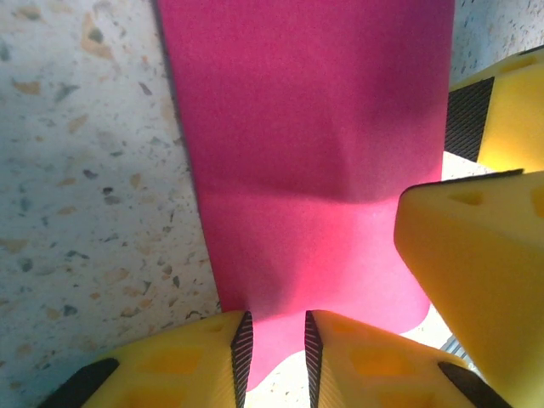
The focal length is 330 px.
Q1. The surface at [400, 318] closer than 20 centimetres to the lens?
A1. yes

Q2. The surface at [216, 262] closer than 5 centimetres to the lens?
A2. no

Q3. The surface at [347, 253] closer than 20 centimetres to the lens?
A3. yes

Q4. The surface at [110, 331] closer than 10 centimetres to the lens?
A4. yes

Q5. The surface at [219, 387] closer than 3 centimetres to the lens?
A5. no

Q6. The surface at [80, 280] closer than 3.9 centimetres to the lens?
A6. no

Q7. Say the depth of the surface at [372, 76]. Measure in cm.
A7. 8.8 centimetres

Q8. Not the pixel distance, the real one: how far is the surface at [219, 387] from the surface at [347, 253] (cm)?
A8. 6.3 centimetres

